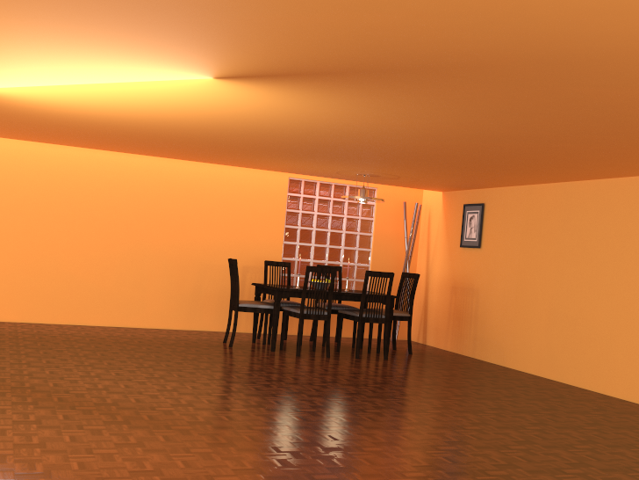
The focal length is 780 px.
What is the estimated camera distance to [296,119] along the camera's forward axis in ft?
15.6

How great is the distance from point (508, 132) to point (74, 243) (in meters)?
4.69

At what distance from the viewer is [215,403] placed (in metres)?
4.47

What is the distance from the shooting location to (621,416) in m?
5.27

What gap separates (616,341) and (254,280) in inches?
148

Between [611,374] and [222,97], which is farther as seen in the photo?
[611,374]

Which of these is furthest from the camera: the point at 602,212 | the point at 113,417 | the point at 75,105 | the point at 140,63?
the point at 602,212

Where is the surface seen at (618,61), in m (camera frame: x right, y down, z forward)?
(1.11, -0.66, 2.95)

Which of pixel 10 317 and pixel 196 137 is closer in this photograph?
pixel 196 137

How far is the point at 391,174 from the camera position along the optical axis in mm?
7385

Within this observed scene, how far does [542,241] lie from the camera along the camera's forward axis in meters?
7.06

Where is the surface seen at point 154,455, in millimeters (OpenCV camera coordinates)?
(-697, 913, 3250)

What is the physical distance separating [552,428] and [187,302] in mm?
4445

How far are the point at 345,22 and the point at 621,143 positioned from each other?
2622 millimetres

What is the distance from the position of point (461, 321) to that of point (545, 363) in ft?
4.58

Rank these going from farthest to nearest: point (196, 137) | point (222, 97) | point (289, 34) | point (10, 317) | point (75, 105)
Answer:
point (10, 317), point (196, 137), point (75, 105), point (222, 97), point (289, 34)

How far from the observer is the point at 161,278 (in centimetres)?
797

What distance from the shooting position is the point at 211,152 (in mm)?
6806

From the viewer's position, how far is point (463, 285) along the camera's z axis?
8179 millimetres

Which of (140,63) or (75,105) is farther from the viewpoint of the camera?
(75,105)

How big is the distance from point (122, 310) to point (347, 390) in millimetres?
3368

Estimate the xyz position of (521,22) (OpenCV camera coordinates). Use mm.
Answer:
(655, -704, 2574)

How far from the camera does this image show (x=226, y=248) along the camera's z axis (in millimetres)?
8238
